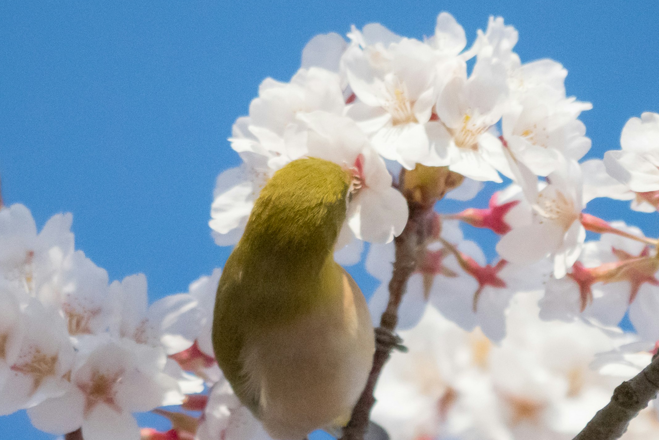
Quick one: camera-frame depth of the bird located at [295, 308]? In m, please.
0.419 m
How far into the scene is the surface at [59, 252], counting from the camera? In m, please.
0.412 m
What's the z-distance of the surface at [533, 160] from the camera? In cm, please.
39.5 cm
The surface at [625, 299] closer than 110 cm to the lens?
Yes
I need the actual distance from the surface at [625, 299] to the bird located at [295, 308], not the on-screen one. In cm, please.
9.6 cm
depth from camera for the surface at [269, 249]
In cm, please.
40.9 cm
